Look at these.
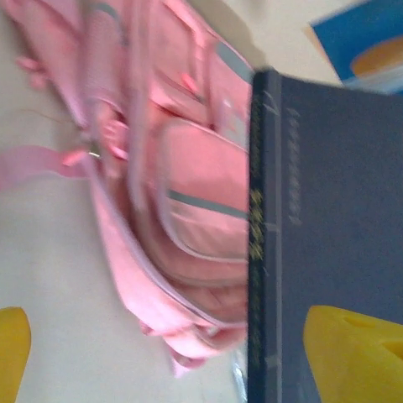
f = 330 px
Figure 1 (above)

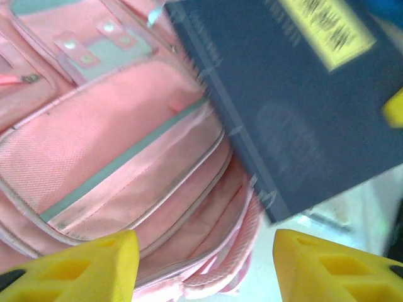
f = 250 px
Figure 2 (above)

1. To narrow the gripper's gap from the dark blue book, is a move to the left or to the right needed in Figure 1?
right
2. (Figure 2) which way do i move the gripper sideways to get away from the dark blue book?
left
